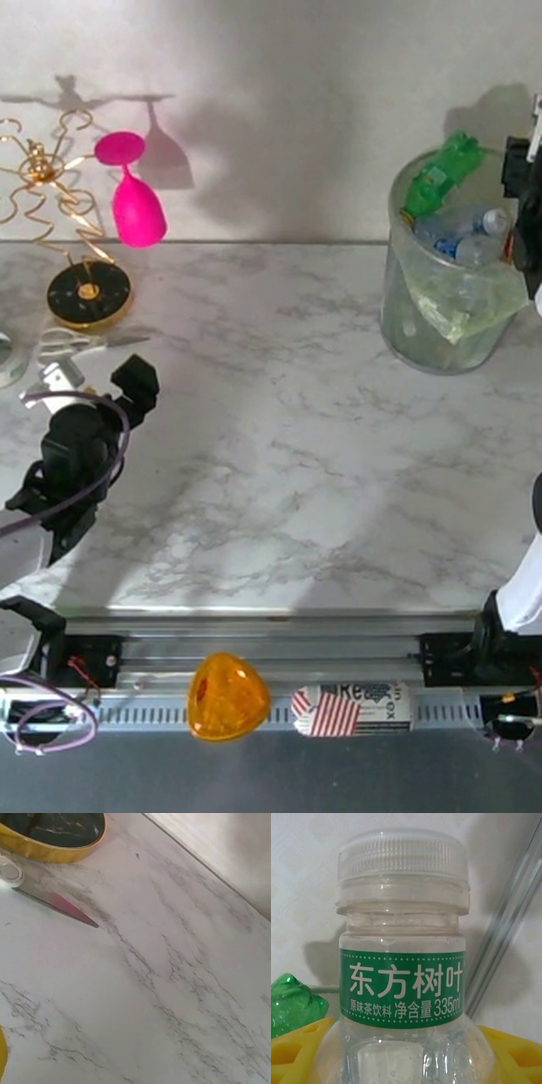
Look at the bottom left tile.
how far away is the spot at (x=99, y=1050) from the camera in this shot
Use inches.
11.3 in

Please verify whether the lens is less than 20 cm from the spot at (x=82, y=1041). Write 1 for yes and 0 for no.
0

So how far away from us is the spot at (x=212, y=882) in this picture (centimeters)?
52.2 cm

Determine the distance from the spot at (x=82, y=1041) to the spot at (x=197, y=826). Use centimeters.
34.8 cm

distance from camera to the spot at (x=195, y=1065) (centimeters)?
33.2 cm

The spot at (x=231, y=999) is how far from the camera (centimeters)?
40.9 cm

